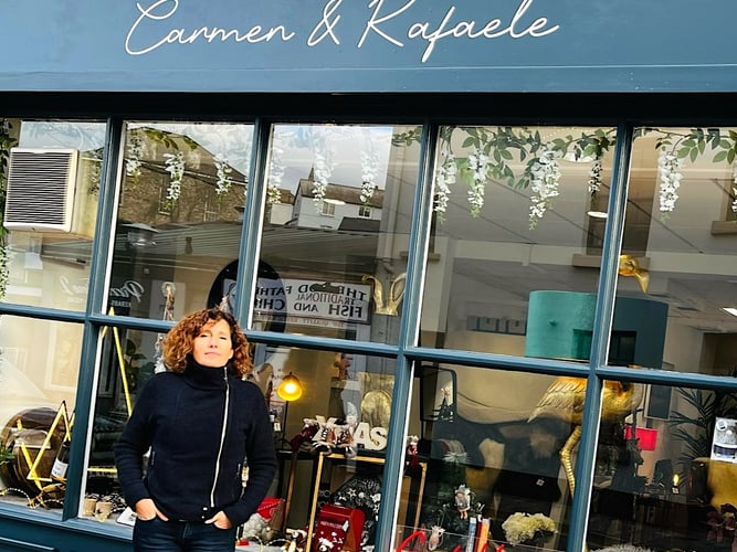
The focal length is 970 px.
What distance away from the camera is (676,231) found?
13.3 feet

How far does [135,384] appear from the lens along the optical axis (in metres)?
4.79

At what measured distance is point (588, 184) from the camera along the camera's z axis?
160 inches

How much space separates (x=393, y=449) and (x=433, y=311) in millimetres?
622

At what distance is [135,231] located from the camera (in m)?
4.83

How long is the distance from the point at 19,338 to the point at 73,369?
0.40 metres

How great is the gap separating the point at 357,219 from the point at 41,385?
190 cm

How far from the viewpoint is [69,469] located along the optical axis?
4684 mm

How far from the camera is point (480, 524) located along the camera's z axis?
13.9 feet

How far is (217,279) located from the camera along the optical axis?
470 centimetres

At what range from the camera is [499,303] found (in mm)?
4326

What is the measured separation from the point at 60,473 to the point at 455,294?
85.6 inches

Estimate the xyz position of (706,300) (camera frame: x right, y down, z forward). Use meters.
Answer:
(1.43, 0.11, 4.09)

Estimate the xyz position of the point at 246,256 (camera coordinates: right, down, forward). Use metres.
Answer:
(-0.56, -0.09, 4.46)

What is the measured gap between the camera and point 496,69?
3840 millimetres

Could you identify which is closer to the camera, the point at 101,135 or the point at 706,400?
the point at 706,400

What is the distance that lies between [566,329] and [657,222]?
585 millimetres

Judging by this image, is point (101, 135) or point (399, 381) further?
point (101, 135)

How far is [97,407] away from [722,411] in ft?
9.43

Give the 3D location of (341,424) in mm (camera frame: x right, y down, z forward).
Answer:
(-126, 708, 4611)
